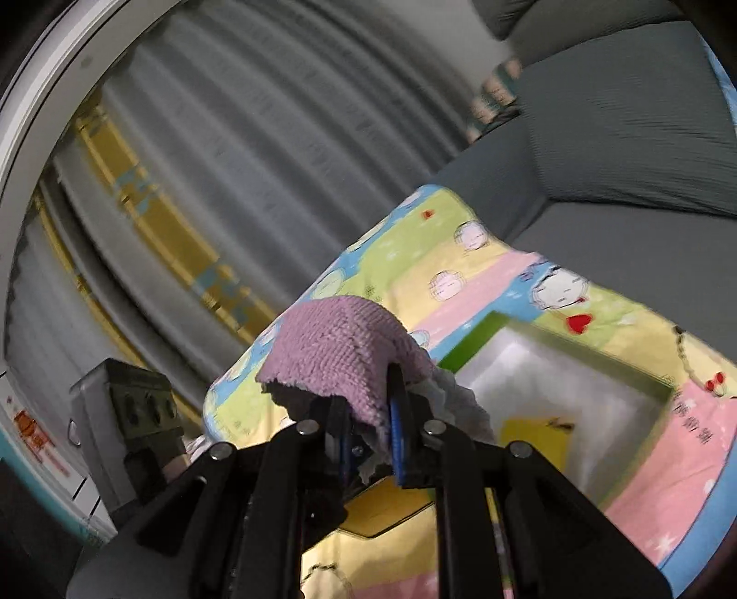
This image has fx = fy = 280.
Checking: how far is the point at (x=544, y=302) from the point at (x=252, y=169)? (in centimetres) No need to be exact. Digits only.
103
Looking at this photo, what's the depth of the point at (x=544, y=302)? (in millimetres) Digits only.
370
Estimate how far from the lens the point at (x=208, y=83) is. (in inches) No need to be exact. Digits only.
31
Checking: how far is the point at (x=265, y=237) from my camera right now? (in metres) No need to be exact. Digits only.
1.01
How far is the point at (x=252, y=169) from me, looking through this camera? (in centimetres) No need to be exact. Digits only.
93
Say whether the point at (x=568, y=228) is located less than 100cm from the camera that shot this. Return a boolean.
true
